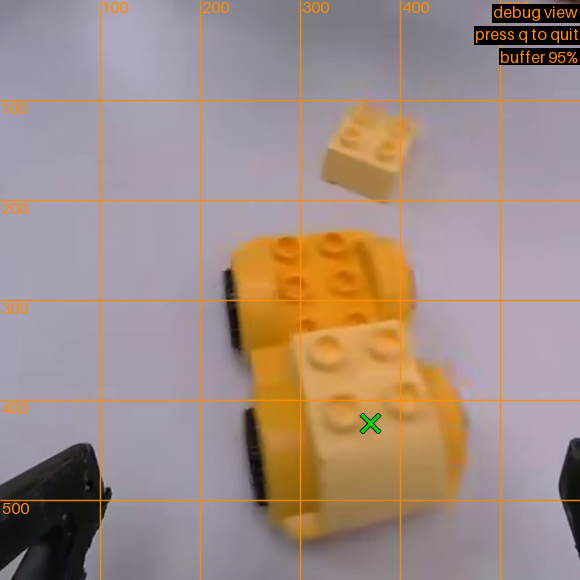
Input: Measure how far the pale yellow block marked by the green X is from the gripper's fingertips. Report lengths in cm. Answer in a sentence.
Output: The gap from the gripper tips to the pale yellow block marked by the green X is around 2.3 centimeters.
